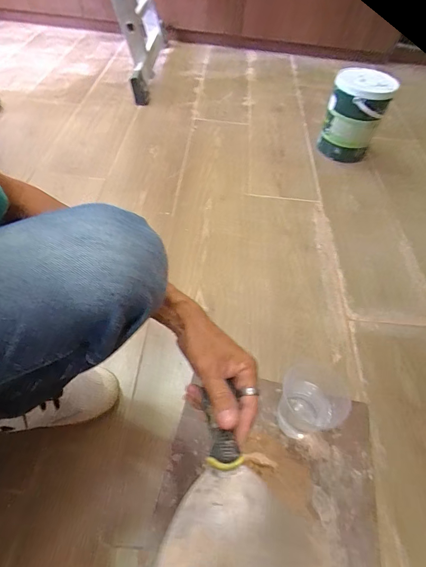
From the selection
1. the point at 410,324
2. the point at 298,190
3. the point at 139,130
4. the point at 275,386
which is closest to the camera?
the point at 275,386

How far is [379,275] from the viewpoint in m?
0.814

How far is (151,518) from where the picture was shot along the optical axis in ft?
1.515

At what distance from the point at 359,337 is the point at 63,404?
56.8 cm

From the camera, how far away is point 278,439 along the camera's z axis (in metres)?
0.542

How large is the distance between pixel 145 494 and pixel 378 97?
1213 mm

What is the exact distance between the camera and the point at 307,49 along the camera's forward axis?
183.1cm

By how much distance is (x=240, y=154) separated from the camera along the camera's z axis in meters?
1.084

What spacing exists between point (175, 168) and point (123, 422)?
73.6 centimetres

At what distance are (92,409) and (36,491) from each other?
12.9cm

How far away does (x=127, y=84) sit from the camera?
1228 millimetres

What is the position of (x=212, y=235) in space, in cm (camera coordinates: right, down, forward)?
(-0.2, -12.3, 84.5)

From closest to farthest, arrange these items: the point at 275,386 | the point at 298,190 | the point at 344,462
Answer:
1. the point at 344,462
2. the point at 275,386
3. the point at 298,190

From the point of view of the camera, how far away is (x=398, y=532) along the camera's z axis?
0.478 metres

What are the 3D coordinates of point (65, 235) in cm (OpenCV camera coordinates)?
(-10.1, -3.3, 22.9)

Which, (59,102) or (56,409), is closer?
(56,409)

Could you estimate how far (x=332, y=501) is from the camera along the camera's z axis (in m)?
0.493

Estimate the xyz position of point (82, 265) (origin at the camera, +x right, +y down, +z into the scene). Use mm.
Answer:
(-87, -12, 222)

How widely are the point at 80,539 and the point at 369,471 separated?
1.417ft

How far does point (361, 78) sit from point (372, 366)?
3.028 ft

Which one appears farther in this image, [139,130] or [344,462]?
[139,130]

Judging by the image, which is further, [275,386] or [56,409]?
[275,386]

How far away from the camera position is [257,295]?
725mm
